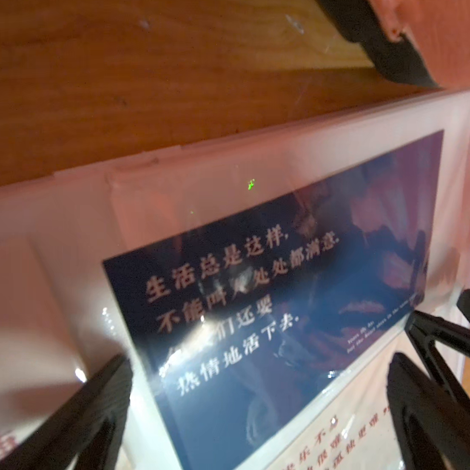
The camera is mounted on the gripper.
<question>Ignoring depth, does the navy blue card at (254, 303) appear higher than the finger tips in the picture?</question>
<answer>Yes.</answer>
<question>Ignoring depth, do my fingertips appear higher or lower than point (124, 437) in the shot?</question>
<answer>In the shot, the fingertips appear higher than point (124, 437).</answer>
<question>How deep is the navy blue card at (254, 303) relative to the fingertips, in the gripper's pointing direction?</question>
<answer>2.1 cm or so.</answer>
